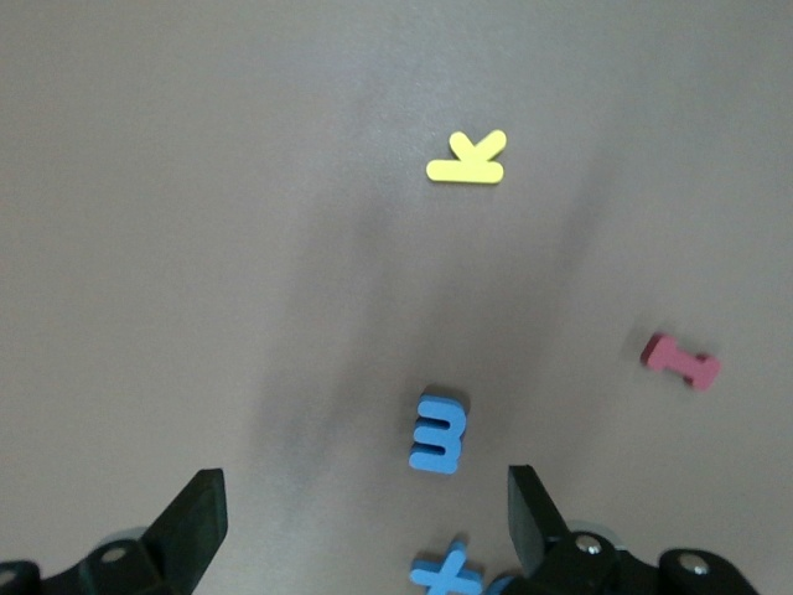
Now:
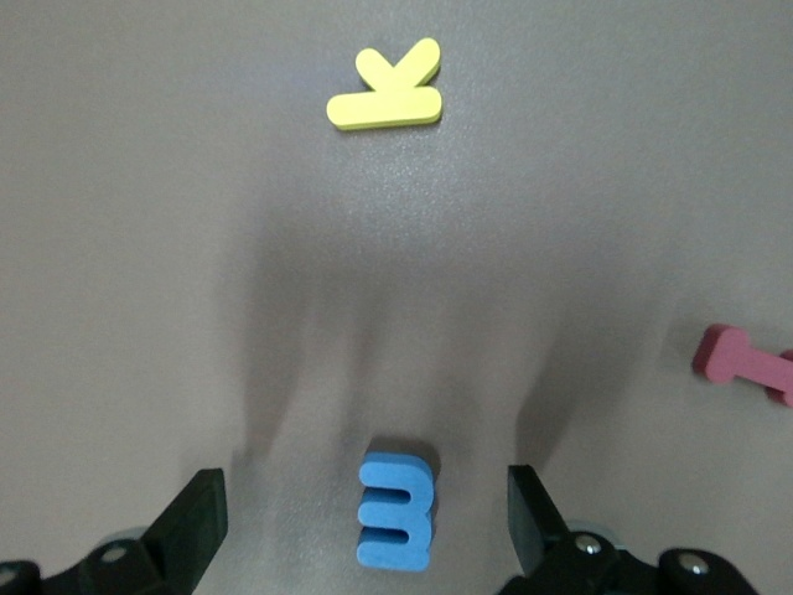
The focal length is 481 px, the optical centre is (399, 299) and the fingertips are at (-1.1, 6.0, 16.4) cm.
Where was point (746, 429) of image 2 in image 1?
[668, 402]
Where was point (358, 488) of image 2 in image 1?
[414, 417]
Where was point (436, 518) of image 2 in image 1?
[464, 441]
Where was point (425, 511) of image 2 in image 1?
[458, 435]
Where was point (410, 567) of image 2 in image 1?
[444, 470]
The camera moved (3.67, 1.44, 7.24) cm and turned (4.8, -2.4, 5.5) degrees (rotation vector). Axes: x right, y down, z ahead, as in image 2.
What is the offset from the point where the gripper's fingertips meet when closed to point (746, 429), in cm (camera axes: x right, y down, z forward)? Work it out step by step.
Same point in image 1: (668, 402)
Lens distortion: small
Without the rotation = (668, 402) rotated by (-4.8, 2.4, -5.5) degrees = (712, 419)
Disparity in x = 712 - 746 = -34 px
Pixels from centre = 712 - 399 = 313 px
Depth = (focal length * move right - pixels from centre * move ahead) / disparity = (481 * 3.67 - 313 * 7.24) / (-34) = (1765.27 - 2266.12) / (-34) = -500.85 / (-34) = 14.7 cm
Right of the camera ~ 10.8 cm
Down from the camera ~ 4.0 cm
From the fingertips = (right, down, depth) - fingertips = (10.8, 4.0, 14.7) - (-1.1, 6.0, 16.4) = (11.9, -2.0, -1.7) cm
Between the fingers? no
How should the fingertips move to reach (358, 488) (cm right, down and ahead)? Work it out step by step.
Same point in image 1: (414, 417)
Lens distortion: small
Without the rotation = (414, 417) rotated by (-4.8, 2.4, -5.5) degrees = (448, 458)
Disparity in x = 448 - 358 = 90 px
Pixels from centre = 448 - 399 = 49 px
Depth = (focal length * move right - pixels from centre * move ahead) / disparity = (481 * 3.67 - 49 * 7.24) / 90 = (1765.27 - 354.76) / 90 = 1410.51 / 90 = 15.7 cm
Right of the camera = (x - centre x) * depth / focal length = (358 - 399) * 15.7 / 481 = -1.3 cm
Down from the camera = (y - centre y) * depth / focal length = (488 - 299) * 15.7 / 481 = 6.2 cm
From the fingertips = (right, down, depth) - fingertips = (-1.3, 6.2, 15.7) - (-1.1, 6.0, 16.4) = (-0.2, 0.2, -0.7) cm
Between the fingers? yes
